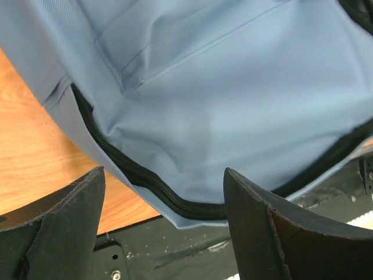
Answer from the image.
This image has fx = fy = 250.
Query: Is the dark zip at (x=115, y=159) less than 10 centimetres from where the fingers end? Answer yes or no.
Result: Yes.
